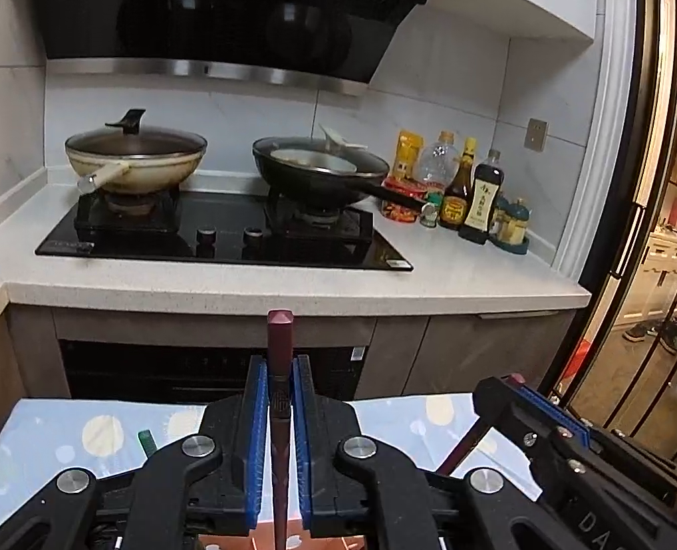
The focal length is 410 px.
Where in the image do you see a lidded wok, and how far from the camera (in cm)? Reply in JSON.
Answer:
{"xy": [134, 154], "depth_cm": 69.0}

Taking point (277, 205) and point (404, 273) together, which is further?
point (277, 205)

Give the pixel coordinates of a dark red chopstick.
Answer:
(280, 467)

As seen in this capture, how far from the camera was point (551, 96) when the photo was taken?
3.431ft

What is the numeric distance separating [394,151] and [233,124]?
0.503 metres

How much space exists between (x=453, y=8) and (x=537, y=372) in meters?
1.086

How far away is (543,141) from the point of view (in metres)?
1.101

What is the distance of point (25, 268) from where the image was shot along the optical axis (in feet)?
1.809

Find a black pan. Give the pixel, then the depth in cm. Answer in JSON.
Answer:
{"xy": [316, 167], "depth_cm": 80.7}

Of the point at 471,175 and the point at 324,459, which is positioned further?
the point at 471,175

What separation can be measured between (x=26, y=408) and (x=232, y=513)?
0.490 m

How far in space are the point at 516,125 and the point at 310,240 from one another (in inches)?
33.23

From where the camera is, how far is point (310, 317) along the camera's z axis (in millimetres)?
720

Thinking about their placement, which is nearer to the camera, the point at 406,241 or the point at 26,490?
the point at 26,490

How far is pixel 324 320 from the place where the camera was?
2.407ft

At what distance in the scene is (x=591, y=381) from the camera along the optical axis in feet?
6.909

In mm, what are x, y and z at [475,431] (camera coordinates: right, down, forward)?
(63, 69, 166)

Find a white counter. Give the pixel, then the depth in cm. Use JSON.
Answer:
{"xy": [278, 287], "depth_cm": 69.0}

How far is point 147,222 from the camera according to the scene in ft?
2.572

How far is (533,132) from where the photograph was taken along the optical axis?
114.1cm

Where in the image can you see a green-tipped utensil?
[145,443]

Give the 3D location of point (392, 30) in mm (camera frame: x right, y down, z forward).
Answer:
(155, -609, 898)
